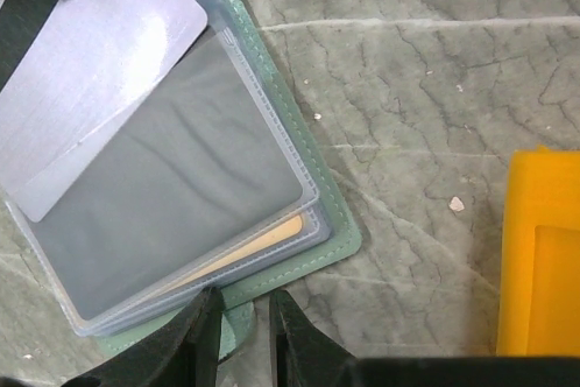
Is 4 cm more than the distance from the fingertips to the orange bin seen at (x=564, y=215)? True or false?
False.

